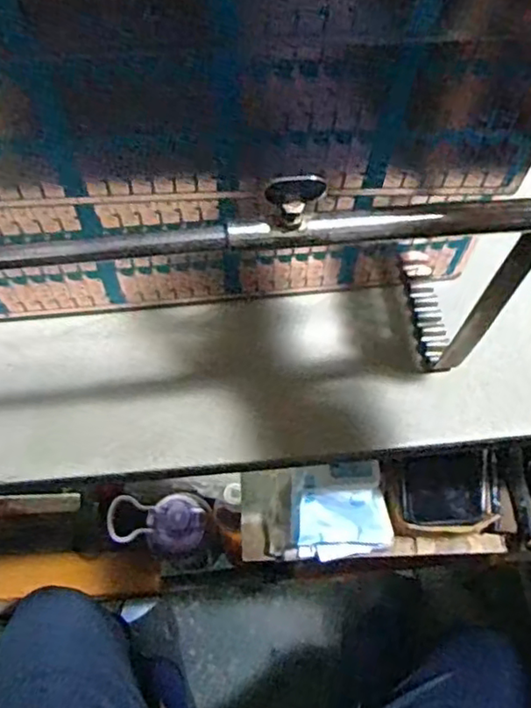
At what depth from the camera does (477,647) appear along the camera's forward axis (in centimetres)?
61.2

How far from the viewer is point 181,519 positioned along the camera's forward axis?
27.81 inches

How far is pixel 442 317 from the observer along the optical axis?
0.480 m

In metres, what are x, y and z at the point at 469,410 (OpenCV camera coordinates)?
(0.148, 0.041, 0.449)

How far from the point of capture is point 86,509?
83.2 cm

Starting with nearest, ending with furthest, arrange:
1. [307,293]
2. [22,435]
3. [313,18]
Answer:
[313,18] → [22,435] → [307,293]

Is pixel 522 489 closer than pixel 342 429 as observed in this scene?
No

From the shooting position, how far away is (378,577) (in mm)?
1068

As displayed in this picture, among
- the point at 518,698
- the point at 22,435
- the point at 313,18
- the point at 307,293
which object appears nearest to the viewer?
the point at 313,18

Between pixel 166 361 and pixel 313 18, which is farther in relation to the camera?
pixel 166 361

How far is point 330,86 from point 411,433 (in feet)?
0.772

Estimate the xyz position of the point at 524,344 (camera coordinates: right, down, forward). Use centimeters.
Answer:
(20.0, -0.7, 47.9)

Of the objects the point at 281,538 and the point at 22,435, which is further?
the point at 281,538

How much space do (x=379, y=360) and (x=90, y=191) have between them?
0.237 metres

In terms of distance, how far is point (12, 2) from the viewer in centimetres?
25.6

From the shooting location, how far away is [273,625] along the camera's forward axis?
41.38 inches

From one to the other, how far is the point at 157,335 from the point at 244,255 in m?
0.093

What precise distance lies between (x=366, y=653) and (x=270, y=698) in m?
0.184

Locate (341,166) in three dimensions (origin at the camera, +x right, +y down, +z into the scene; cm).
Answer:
(4.4, -10.8, 37.0)

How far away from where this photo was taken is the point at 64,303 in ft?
1.529

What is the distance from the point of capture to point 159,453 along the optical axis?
1.427ft

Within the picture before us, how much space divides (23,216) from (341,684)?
3.179 feet

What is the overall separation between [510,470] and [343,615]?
0.560 metres
